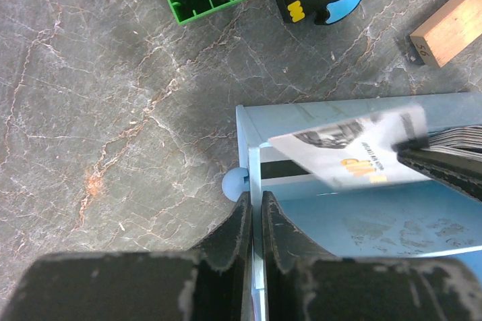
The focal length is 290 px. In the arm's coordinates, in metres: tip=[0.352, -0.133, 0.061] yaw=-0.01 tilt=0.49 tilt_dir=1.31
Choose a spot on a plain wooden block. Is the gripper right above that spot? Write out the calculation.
Plain wooden block: pixel (468, 14)
Where the gripper would land: (248, 157)
Offset right in the image ~ 0.126 m
Offset up in the image ~ 0.085 m
Image right, in the arm's axes = (cos(yaw), sin(yaw)) = (cos(-0.01), sin(-0.01)) = (1.000, -0.010)
Image up, in the arm's axes = (-sin(yaw), cos(yaw)) = (0.010, 1.000)
Move = offset right * image right + offset up * image up = 0.126 * (1.000, -0.010) + 0.085 * (0.010, 1.000) = (0.127, 0.084) m
Target = tip + move = (0.352, -0.133) + (0.127, 0.084) = (0.479, -0.049) m
Distance to move = sqrt(0.127**2 + 0.084**2) = 0.152 m
Lined up (within 0.02 m)? 0.152 >= 0.02, so no
